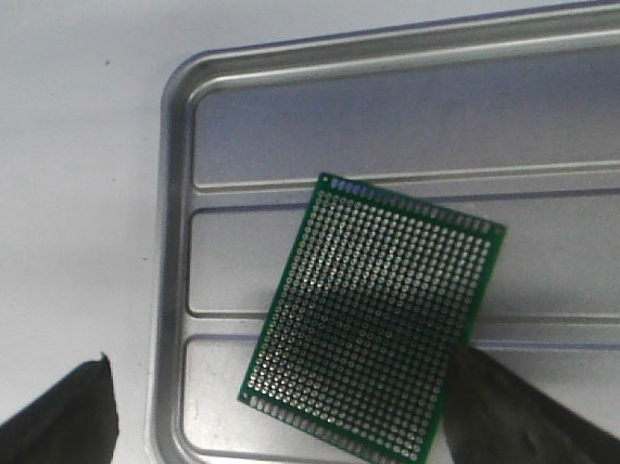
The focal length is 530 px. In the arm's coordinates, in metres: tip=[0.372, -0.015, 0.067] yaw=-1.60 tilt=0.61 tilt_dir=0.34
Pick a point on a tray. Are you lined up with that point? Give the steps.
Tray: at (177, 270)
Where the gripper would land if it went straight down: (324, 382)
Error right in the image: about -0.051 m
Error up in the image: about 0.039 m
Image right, in the arm's axes = (cos(yaw), sin(yaw)) = (cos(-1.60), sin(-1.60)) = (-0.029, -1.000)
Image up, in the arm's axes = (-sin(yaw), cos(yaw)) = (1.000, -0.029)
Move = error right * image right + error up * image up = -0.051 * (-0.029, -1.000) + 0.039 * (1.000, -0.029) = (0.040, 0.050) m
New position = tip + move = (0.372, -0.015) + (0.040, 0.050) = (0.412, 0.035) m
Distance to move = sqrt(0.040^2 + 0.050^2) = 0.064 m
Lined up (within 0.02 m)? 0.064 >= 0.02, so no
